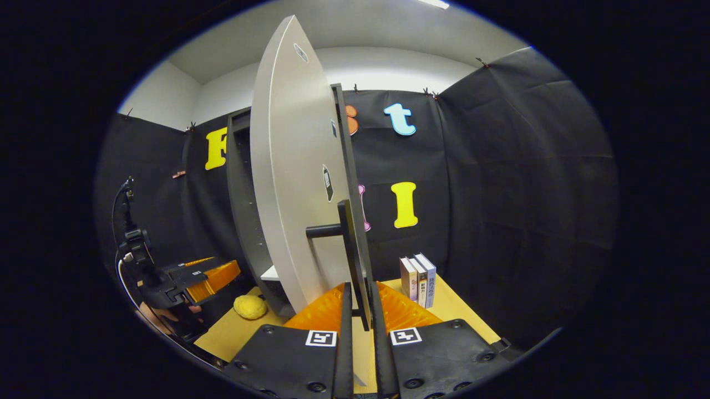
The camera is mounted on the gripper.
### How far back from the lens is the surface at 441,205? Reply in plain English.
The estimated depth of the surface at 441,205 from the camera is 39.7 in.

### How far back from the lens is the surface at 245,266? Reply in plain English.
The estimated depth of the surface at 245,266 from the camera is 34.3 in.

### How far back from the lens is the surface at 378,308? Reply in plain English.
The estimated depth of the surface at 378,308 from the camera is 3.5 in.

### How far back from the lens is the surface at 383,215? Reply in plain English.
The estimated depth of the surface at 383,215 from the camera is 39.7 in.

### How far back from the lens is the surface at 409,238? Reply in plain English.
The estimated depth of the surface at 409,238 from the camera is 40.6 in.

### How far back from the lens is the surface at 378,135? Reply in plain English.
The estimated depth of the surface at 378,135 from the camera is 37.5 in.

